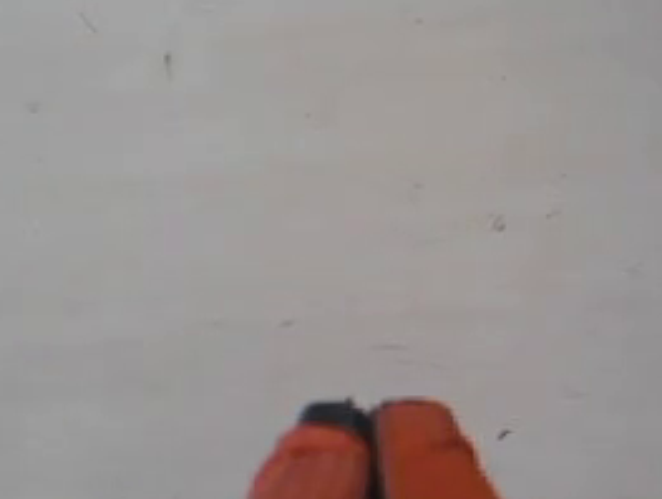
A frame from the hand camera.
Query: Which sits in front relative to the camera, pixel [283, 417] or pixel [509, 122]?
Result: Pixel [283, 417], by the look of it.
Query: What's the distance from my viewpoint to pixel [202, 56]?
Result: Depth: 52.0 cm.
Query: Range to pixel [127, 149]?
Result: 47.3 cm, roughly.
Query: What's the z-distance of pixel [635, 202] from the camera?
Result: Depth: 41.0 cm.
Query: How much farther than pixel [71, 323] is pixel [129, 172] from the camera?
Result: Approximately 6.2 cm.
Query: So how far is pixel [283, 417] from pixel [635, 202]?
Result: About 14.2 cm.
